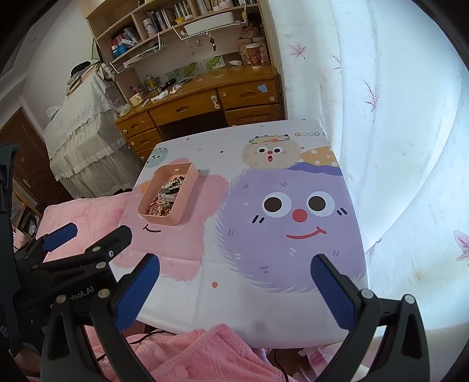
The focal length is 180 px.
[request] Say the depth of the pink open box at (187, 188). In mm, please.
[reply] 467 mm, roughly.
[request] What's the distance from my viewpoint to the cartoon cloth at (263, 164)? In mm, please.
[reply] I'd say 476 mm.
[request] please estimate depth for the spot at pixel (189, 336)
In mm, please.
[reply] About 214 mm.
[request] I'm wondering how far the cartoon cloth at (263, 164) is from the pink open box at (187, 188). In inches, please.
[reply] Straight line: 8 in.
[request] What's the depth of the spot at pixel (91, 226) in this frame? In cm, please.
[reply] Roughly 72 cm from the viewpoint.
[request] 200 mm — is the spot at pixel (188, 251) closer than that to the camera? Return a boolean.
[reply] false
